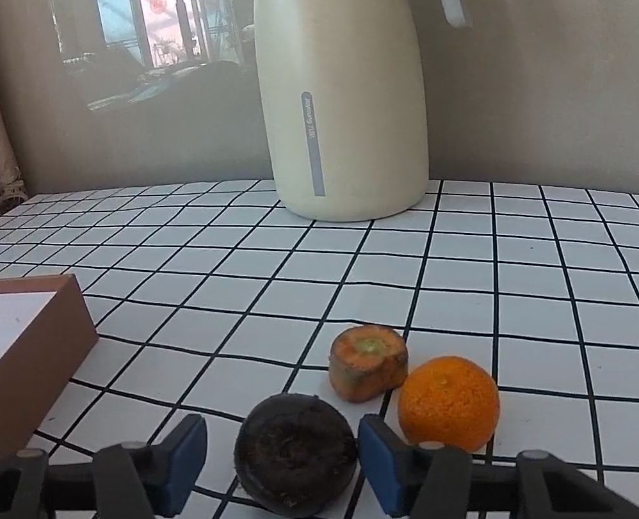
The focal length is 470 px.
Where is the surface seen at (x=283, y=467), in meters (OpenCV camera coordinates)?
(-0.011, 0.069, 0.149)

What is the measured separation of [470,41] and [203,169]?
337mm

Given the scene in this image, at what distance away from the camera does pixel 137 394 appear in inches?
8.73

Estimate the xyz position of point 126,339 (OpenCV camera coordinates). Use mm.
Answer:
(-115, 46, 267)

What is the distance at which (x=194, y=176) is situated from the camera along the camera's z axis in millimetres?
567

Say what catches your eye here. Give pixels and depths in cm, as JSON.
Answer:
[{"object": "dark fruit", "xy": [296, 463], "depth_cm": 14.9}]

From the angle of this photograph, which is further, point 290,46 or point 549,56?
point 549,56

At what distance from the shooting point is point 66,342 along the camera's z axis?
0.23 meters

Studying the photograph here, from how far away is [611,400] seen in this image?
0.18 metres

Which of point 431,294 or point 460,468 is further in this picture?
point 431,294

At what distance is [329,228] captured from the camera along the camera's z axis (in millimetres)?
373

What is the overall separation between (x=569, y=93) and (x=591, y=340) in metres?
0.28

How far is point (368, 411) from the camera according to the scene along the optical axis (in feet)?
0.64

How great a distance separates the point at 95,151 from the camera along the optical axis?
598 mm

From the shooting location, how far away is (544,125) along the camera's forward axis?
1.357 feet

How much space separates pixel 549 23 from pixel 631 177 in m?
0.17

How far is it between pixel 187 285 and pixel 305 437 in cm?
18.9

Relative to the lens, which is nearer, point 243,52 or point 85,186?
point 243,52
